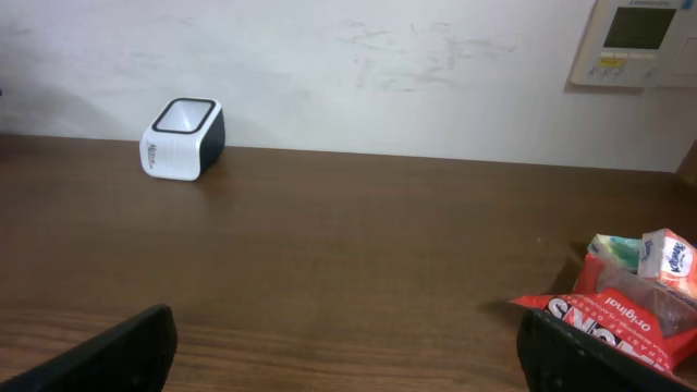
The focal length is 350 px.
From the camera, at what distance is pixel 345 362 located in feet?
0.901

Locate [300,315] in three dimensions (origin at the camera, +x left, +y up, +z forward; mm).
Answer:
(40, -107, 313)

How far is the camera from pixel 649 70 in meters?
0.549

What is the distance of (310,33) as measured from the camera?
0.556 metres

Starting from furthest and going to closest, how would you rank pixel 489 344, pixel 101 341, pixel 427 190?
pixel 427 190 → pixel 489 344 → pixel 101 341

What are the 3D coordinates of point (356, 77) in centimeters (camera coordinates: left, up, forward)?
(-1.9, 19.4, 58.6)

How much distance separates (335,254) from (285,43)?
14.37 inches

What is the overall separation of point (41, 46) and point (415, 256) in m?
0.685

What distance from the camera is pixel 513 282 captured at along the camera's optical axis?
36.1cm

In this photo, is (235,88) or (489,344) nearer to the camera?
(489,344)

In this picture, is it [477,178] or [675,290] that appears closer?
[675,290]

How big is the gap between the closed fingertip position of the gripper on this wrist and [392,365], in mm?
207

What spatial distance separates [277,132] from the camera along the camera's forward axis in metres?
0.635

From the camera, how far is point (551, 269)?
1.251 feet

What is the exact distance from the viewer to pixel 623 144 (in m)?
0.616

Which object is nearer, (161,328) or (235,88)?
(161,328)

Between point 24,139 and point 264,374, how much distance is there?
671 millimetres

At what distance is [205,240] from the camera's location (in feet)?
1.310

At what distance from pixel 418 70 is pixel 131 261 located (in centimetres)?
48.7

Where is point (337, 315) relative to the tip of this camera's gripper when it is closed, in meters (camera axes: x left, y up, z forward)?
(0.007, -0.073, 0.220)

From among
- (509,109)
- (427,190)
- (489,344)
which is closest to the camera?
(489,344)

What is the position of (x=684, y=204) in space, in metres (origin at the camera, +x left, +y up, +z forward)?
(-0.509, -0.014, 0.525)

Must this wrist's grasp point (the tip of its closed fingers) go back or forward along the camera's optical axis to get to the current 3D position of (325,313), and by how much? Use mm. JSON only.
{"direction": "forward", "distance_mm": 222}

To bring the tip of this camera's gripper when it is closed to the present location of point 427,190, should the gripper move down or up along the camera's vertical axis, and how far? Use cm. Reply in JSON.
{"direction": "up", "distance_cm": 4.2}

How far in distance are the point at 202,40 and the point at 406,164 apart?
391 millimetres

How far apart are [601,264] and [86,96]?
0.798 meters

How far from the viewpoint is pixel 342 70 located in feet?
1.907
